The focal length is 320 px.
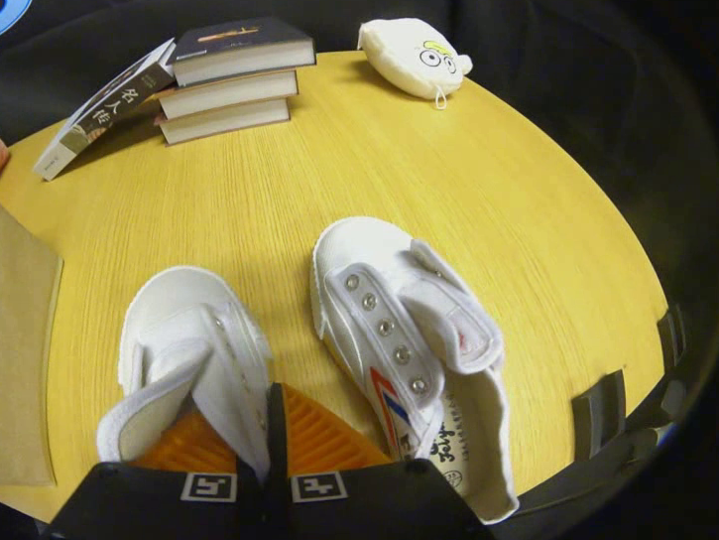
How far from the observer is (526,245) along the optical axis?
27.4 cm

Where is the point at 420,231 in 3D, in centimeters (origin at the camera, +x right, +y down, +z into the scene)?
(5.4, -3.6, 27.5)

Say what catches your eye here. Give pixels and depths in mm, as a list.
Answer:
- white pouch (415, 57): 349 mm
- bench (266, 178): 303 mm

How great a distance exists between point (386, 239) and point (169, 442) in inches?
6.60

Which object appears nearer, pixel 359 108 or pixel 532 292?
pixel 532 292

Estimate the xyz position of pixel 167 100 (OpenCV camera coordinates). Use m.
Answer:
(-0.203, -0.226, 0.275)

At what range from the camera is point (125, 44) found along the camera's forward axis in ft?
1.259

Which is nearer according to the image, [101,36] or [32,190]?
[32,190]

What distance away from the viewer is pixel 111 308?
0.705 feet

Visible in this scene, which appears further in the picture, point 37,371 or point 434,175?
point 434,175

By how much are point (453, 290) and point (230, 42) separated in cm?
38.4

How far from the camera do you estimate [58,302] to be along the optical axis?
0.685 feet

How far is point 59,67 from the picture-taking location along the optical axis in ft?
1.061

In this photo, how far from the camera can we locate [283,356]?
0.691 feet

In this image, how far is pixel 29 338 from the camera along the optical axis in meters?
0.163

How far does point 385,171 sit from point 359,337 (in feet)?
0.696

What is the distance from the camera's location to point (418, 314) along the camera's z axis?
15.2 centimetres

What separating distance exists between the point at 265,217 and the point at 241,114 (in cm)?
17.9
